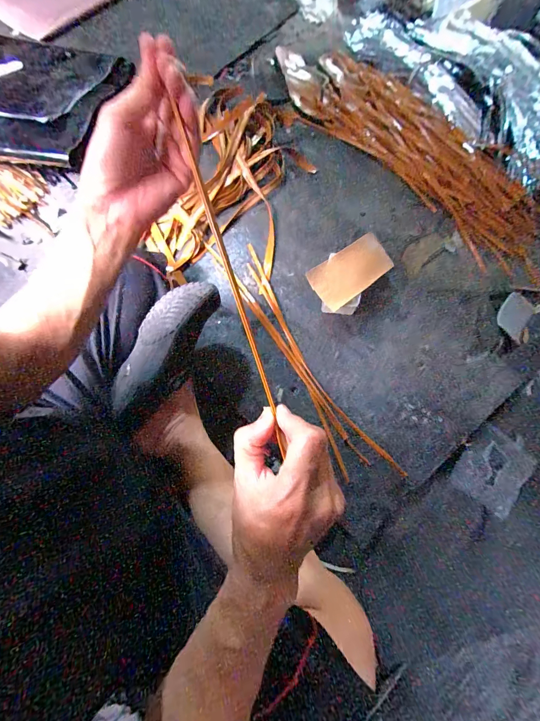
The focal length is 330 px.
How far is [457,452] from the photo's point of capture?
0.567 metres

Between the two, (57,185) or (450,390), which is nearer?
(450,390)

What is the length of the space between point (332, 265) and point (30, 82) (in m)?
0.853

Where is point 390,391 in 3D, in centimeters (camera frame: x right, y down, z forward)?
(21.4, 5.4, 58.7)

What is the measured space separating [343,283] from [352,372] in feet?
0.536

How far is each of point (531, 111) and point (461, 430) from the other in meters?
0.719

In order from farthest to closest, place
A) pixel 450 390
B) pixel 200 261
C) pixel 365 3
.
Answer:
pixel 365 3 → pixel 200 261 → pixel 450 390

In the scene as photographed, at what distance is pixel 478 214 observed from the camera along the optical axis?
0.717m

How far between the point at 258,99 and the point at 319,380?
2.164 feet

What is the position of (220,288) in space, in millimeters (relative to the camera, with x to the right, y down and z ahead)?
(-98, -144, 650)

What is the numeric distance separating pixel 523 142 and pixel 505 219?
0.577ft

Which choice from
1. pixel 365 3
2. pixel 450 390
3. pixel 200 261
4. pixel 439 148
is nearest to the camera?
pixel 450 390

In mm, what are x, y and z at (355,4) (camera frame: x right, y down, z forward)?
(242, -1010, 935)

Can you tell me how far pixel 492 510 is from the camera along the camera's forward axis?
0.557m

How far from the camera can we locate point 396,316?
63.2cm

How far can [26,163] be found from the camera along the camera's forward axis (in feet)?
2.271

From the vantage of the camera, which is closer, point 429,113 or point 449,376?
point 449,376

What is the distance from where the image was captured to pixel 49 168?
68.9 centimetres

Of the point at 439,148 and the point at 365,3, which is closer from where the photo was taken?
the point at 439,148

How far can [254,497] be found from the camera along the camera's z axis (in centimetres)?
23.4

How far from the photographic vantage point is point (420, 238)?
700mm

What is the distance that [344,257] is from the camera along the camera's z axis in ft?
1.950

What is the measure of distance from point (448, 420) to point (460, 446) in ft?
0.151
